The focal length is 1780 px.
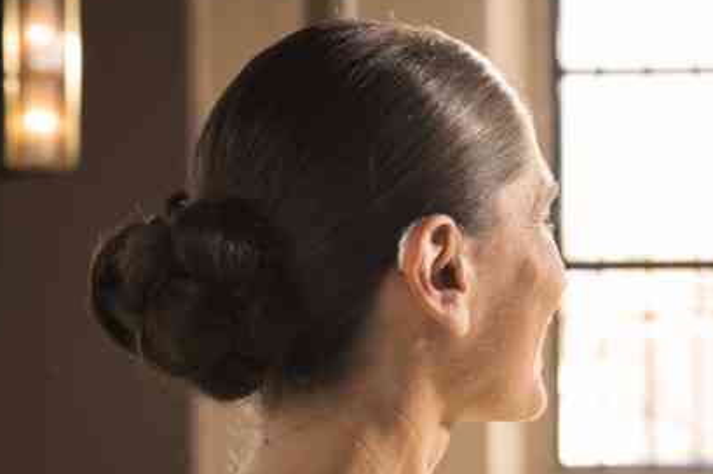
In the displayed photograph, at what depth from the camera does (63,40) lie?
10.8 ft

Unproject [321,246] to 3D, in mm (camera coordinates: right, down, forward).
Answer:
(-17, 5, 871)

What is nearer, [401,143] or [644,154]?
[401,143]

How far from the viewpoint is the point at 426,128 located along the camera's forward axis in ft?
2.84

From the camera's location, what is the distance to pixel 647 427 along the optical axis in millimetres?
4017

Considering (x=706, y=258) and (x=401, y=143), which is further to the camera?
(x=706, y=258)

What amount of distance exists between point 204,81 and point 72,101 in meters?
0.60

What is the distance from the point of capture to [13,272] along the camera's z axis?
152 inches

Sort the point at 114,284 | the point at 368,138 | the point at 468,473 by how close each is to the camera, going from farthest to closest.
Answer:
the point at 468,473 → the point at 114,284 → the point at 368,138

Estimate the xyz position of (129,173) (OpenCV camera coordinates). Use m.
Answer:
(-0.49, -0.14, 3.83)

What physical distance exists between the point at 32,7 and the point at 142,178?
2.01 ft

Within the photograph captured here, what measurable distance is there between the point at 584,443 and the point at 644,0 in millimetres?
1021

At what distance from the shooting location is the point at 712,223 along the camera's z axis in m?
4.03

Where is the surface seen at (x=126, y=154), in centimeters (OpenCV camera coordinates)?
(-49, -18, 383)

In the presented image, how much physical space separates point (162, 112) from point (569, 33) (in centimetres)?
97

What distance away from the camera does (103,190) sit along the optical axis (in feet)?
12.6

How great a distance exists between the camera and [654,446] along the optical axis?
4027 millimetres

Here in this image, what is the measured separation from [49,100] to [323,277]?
8.00ft

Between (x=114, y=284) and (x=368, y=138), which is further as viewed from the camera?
(x=114, y=284)

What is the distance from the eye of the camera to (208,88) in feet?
12.5

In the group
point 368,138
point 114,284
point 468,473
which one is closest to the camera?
point 368,138

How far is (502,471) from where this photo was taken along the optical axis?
385 centimetres

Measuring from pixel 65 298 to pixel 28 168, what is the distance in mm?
636
